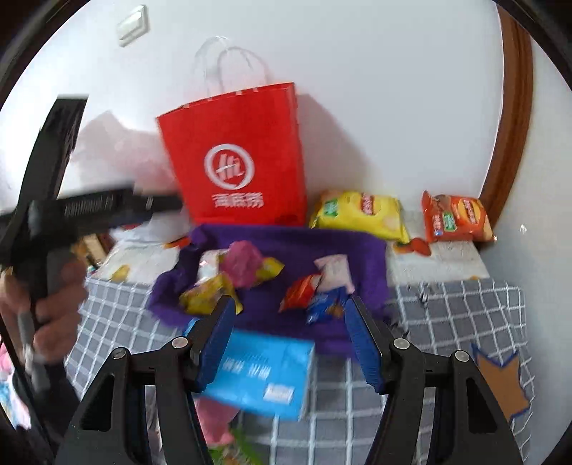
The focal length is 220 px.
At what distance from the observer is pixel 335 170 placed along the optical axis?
0.433 meters

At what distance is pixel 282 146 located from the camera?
0.299 metres

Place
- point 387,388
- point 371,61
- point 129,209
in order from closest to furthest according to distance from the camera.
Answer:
point 387,388 → point 129,209 → point 371,61

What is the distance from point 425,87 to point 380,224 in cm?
29.0

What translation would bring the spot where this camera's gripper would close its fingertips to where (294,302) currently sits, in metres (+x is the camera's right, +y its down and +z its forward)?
(0.004, 0.041, 0.158)

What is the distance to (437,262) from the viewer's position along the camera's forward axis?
1.127ft

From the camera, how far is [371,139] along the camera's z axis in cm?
37.5

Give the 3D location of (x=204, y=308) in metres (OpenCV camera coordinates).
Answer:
(-0.120, 0.090, 0.283)

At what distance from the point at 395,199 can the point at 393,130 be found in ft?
0.513

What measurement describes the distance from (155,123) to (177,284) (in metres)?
0.357

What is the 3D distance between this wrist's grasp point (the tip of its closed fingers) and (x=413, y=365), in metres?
0.081

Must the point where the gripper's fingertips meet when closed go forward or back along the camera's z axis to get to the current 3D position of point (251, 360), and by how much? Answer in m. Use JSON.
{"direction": "forward", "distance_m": 0.074}

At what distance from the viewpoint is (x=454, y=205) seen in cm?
38.0

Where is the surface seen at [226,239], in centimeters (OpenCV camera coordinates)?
(-12.6, -0.8, 42.2)

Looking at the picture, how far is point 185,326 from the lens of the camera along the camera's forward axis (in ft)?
0.903

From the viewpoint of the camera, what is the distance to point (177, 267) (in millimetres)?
343

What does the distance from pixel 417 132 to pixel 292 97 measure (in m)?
0.255

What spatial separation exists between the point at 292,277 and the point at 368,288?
12.4 centimetres

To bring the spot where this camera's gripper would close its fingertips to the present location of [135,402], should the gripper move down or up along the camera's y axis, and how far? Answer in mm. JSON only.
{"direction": "down", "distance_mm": 20}

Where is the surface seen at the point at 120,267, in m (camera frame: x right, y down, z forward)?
(-0.401, 0.057, 0.404)

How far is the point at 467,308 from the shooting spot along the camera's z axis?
0.259 m

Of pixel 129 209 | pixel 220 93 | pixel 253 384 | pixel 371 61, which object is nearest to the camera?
pixel 129 209

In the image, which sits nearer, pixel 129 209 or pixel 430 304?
pixel 129 209

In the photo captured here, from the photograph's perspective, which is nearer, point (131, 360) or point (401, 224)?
point (131, 360)

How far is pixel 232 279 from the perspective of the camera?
0.301 meters

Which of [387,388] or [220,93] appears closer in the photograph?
[387,388]

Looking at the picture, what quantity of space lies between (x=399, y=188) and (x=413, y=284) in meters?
0.232
